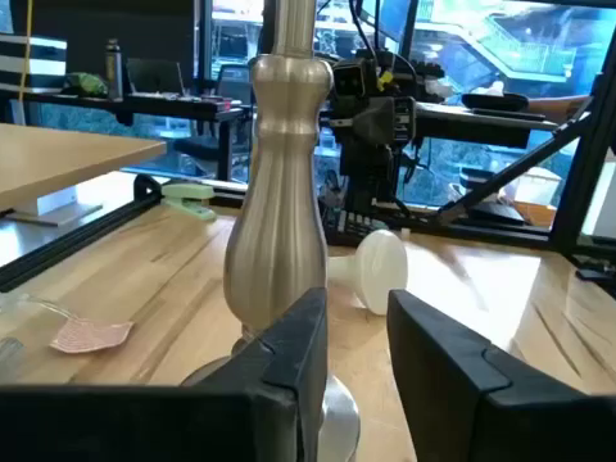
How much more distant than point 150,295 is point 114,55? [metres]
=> 1.656
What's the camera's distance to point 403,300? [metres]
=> 0.095
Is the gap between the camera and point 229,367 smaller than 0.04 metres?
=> Nope.
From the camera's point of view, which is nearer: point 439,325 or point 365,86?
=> point 439,325
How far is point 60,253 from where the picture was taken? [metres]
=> 0.534
